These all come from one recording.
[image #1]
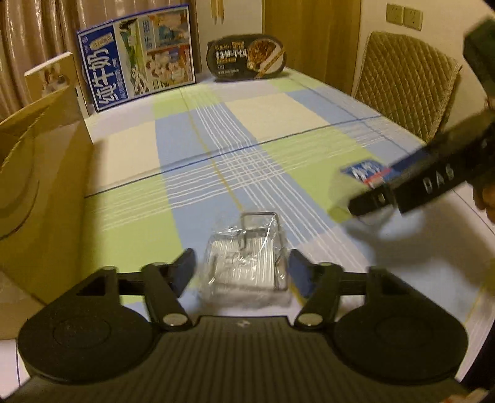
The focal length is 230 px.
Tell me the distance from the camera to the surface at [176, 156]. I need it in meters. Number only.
0.317
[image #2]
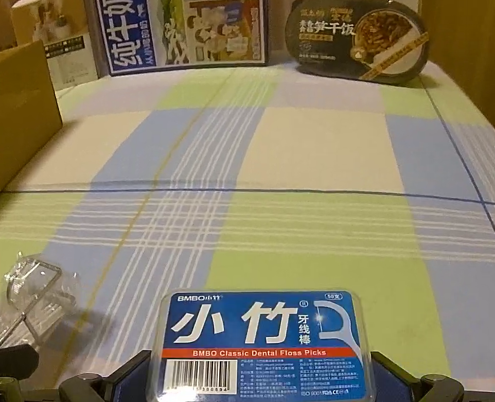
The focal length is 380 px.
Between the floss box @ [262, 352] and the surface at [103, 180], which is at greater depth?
surface at [103, 180]
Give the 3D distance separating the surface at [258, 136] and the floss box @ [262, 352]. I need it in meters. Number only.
0.312
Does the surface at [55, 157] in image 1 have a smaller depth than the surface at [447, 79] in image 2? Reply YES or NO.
YES
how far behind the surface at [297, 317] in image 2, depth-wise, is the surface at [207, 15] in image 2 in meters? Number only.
0.432
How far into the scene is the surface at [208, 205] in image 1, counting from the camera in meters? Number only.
0.248
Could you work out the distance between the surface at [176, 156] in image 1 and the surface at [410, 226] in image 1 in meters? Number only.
0.319
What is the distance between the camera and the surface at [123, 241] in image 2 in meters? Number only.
0.282
